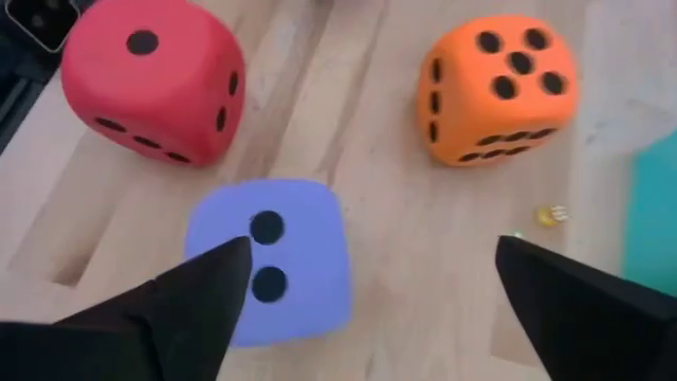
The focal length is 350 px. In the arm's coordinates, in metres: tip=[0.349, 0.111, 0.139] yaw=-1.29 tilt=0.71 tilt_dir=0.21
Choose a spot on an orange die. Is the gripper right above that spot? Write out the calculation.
Orange die: pixel (497, 96)
Where the gripper would land: (345, 288)
Error right in the picture: about 0.082 m
Error up in the picture: about 0.101 m
Picture right, in the arm's axes = (cos(yaw), sin(yaw)) = (cos(-1.29), sin(-1.29)) = (0.277, -0.961)
Picture up, in the arm's axes = (-sin(yaw), cos(yaw)) = (0.961, 0.277)
Move = error right * picture right + error up * picture up = 0.082 * (0.277, -0.961) + 0.101 * (0.961, 0.277) = (0.120, -0.051) m
Goal = tip + move = (0.349, 0.111) + (0.120, -0.051) = (0.469, 0.060) m
Distance to move = sqrt(0.120^2 + (-0.051)^2) = 0.130 m
Lined up (within 0.02 m)? 0.130 >= 0.02, so no
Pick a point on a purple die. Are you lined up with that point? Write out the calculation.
Purple die: pixel (282, 212)
Where the gripper would land: (345, 288)
Error right in the picture: about -0.036 m
Error up in the picture: about 0.028 m
Picture right, in the arm's axes = (cos(yaw), sin(yaw)) = (cos(-1.29), sin(-1.29)) = (0.277, -0.961)
Picture up, in the arm's axes = (-sin(yaw), cos(yaw)) = (0.961, 0.277)
Move = error right * picture right + error up * picture up = -0.036 * (0.277, -0.961) + 0.028 * (0.961, 0.277) = (0.017, 0.042) m
Goal = tip + move = (0.349, 0.111) + (0.017, 0.042) = (0.366, 0.153) m
Distance to move = sqrt(0.017^2 + 0.042^2) = 0.045 m
Lined up (within 0.02 m)? 0.045 >= 0.02, so no
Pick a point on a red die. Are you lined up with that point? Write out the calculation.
Red die: pixel (153, 62)
Where the gripper would land: (345, 288)
Error right in the picture: about -0.108 m
Error up in the picture: about 0.106 m
Picture right, in the arm's axes = (cos(yaw), sin(yaw)) = (cos(-1.29), sin(-1.29)) = (0.277, -0.961)
Picture up, in the arm's axes = (-sin(yaw), cos(yaw)) = (0.961, 0.277)
Move = error right * picture right + error up * picture up = -0.108 * (0.277, -0.961) + 0.106 * (0.961, 0.277) = (0.072, 0.133) m
Goal = tip + move = (0.349, 0.111) + (0.072, 0.133) = (0.421, 0.244) m
Distance to move = sqrt(0.072^2 + 0.133^2) = 0.151 m
Lined up (within 0.02 m)? 0.151 >= 0.02, so no
